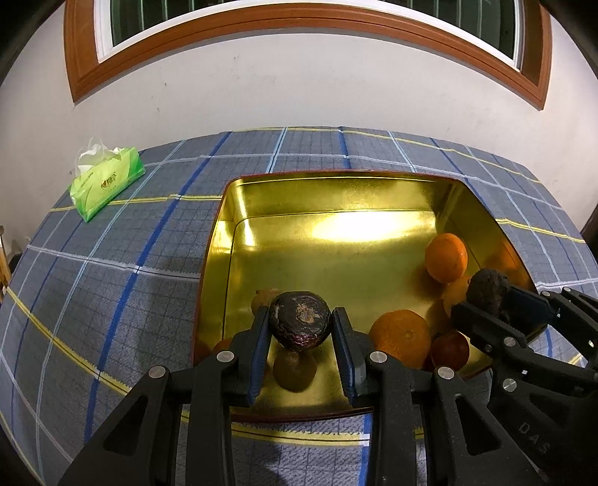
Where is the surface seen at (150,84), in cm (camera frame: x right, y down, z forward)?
(-38.6, -43.4, 37.4)

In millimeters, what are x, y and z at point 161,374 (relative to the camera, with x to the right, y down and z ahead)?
(-49, 42, 62)

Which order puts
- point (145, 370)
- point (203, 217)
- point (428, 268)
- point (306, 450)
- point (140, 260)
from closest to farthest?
point (306, 450) → point (145, 370) → point (428, 268) → point (140, 260) → point (203, 217)

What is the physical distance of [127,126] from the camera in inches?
17.47

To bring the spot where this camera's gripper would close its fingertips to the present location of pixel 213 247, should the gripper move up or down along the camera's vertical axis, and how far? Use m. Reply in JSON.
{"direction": "up", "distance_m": 0.038}

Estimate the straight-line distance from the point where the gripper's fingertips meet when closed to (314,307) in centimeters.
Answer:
2.2

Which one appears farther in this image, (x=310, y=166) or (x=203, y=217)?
(x=310, y=166)

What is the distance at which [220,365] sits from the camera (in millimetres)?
70

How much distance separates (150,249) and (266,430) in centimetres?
19.6

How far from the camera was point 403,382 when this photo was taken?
6.1 centimetres

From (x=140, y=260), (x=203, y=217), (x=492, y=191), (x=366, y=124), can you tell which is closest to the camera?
(x=140, y=260)

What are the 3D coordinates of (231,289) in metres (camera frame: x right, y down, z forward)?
(-0.054, 0.028, 0.171)

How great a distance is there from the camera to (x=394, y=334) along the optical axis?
4.55 inches

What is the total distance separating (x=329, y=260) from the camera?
0.19 meters

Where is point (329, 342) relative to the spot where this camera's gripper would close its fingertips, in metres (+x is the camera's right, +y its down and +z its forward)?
(0.019, 0.024, 0.013)

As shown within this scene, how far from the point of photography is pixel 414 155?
33.1 centimetres

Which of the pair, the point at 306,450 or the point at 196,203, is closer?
the point at 306,450

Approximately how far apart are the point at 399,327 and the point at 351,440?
76 mm

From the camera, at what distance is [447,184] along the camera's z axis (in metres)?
0.20

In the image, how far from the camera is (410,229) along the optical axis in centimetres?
21.2

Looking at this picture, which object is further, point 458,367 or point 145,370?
point 145,370

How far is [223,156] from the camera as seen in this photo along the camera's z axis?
1.055 feet

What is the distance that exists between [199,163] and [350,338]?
1.090 ft

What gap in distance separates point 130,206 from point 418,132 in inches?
25.97

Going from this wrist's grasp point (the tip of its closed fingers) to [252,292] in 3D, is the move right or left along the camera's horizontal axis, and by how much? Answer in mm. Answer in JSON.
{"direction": "left", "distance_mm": 36}

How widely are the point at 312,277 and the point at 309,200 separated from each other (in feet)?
0.24

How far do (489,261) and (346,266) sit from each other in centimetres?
14.4
